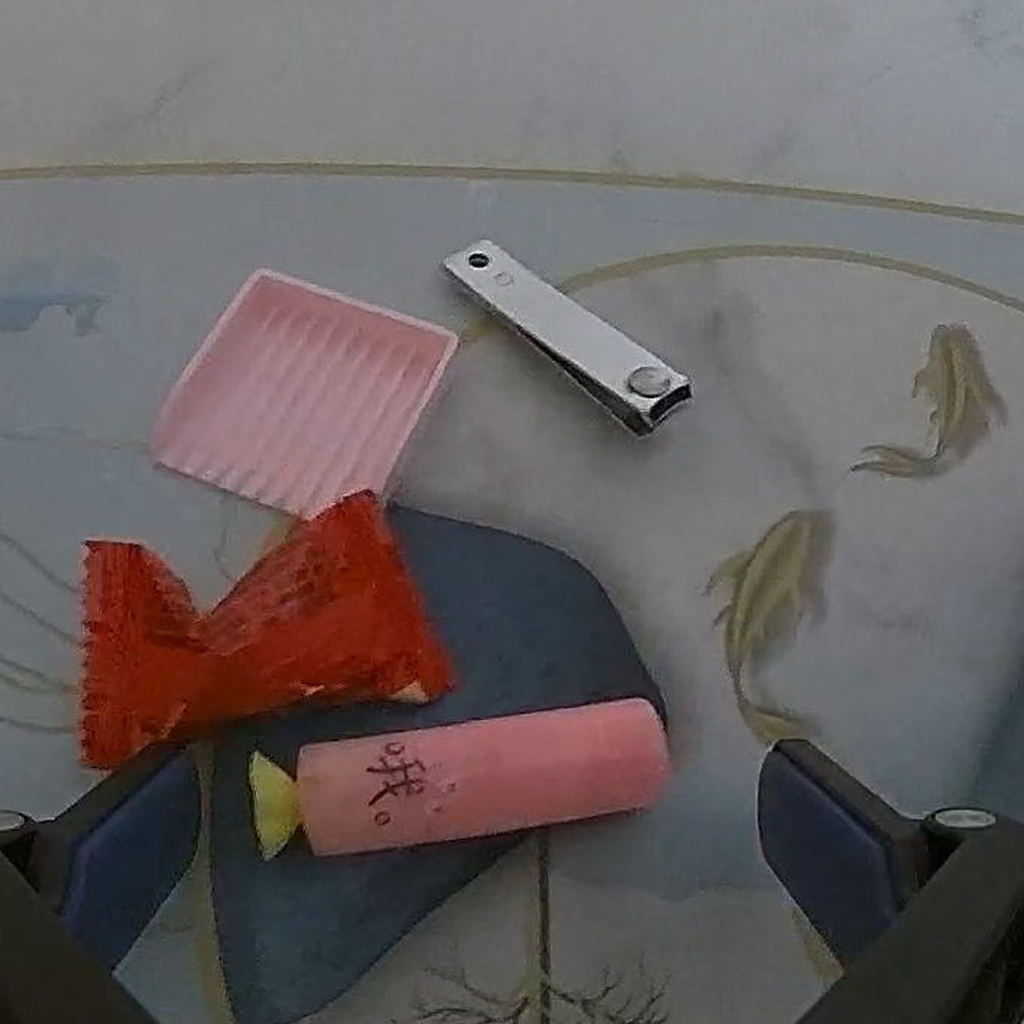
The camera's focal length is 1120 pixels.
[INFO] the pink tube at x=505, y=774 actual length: 2.1 inches.
